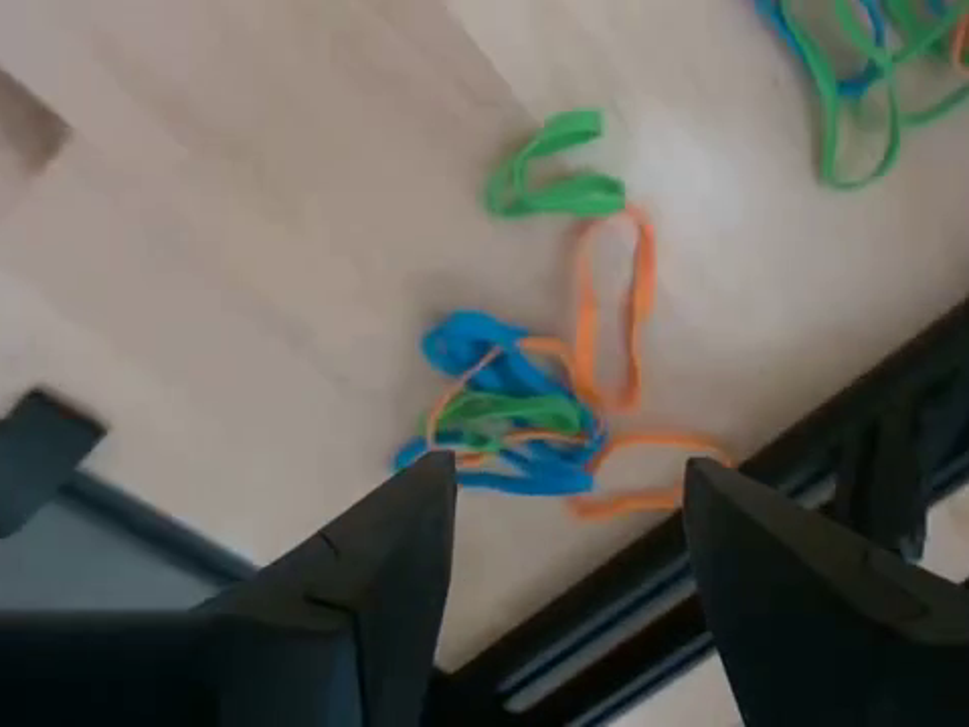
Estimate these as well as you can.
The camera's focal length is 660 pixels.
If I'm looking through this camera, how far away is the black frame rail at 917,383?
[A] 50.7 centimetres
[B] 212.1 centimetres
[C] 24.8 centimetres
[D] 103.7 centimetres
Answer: C
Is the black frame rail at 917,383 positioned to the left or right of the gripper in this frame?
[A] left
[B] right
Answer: B
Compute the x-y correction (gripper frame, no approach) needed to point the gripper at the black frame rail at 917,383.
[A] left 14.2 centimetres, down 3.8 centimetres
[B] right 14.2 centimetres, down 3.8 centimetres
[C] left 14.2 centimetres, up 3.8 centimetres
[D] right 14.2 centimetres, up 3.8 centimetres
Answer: B
